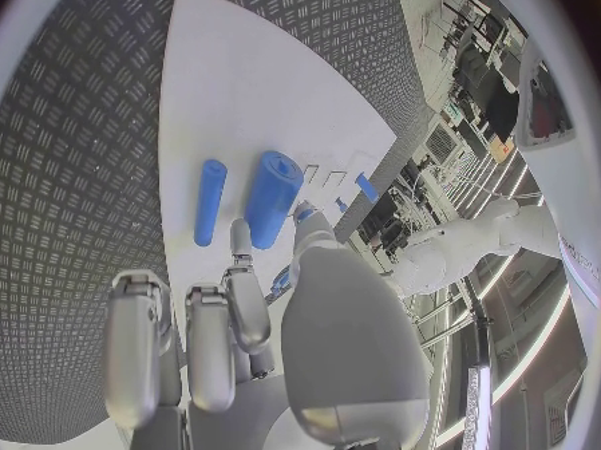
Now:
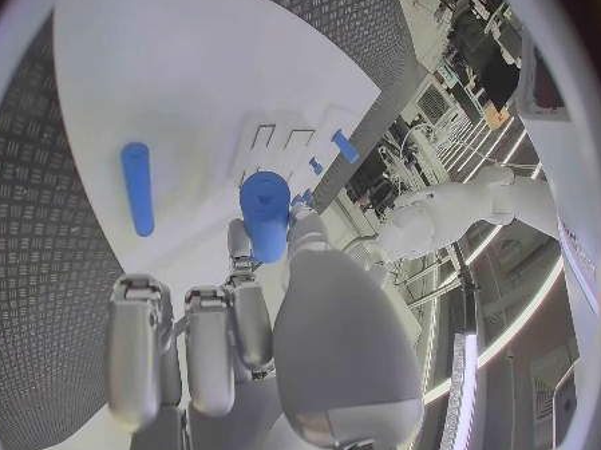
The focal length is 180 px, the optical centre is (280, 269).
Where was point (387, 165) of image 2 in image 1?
[398, 206]
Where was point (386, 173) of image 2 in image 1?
[396, 214]
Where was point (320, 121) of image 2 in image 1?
[348, 164]
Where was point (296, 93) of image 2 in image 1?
[334, 139]
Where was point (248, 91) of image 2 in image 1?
[301, 134]
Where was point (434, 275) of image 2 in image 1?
[446, 313]
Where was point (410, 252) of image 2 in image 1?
[424, 287]
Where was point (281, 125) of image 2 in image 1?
[323, 166]
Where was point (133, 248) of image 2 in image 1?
[181, 258]
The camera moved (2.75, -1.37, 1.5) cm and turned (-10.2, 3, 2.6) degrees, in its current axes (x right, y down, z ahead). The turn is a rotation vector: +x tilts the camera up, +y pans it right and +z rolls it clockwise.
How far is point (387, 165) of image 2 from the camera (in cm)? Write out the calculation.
Same point in image 1: (398, 206)
Lens distortion: too large to triangulate
Estimated depth ≈ 146.0 cm
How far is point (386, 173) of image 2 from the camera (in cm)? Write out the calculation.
Same point in image 1: (396, 214)
Lens distortion: too large to triangulate
Estimated depth ≈ 147.0 cm
